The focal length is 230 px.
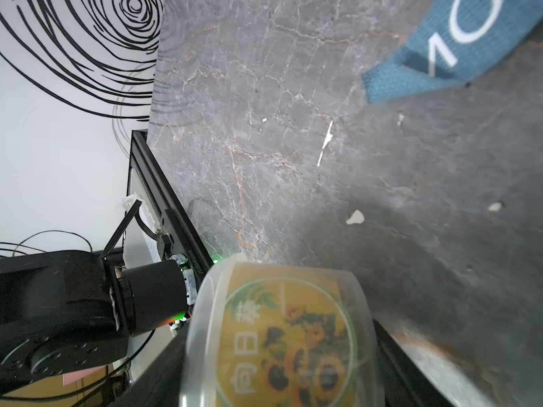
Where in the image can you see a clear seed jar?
(279,337)

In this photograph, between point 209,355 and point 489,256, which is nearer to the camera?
point 209,355

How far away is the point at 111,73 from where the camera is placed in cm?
38.3

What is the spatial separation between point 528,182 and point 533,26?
1.84 inches

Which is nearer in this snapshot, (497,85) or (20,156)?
(497,85)

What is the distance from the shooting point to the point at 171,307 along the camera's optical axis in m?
0.24

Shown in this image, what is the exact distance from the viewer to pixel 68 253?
0.682 feet

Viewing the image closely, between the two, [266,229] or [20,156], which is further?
[20,156]

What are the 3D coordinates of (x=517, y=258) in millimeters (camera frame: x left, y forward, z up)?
(-88, 77, -18)

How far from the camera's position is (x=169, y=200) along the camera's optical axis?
32.7cm

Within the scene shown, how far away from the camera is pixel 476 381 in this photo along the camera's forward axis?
0.286 ft

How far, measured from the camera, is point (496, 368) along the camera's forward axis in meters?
0.08

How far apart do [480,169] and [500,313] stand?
51 mm

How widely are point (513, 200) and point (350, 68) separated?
0.09 m

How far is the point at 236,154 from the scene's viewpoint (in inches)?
8.06

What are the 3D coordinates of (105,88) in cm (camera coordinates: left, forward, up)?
(27.5, 39.1, 17.8)

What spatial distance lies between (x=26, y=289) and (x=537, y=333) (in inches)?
11.67

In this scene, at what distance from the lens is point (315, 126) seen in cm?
13.9
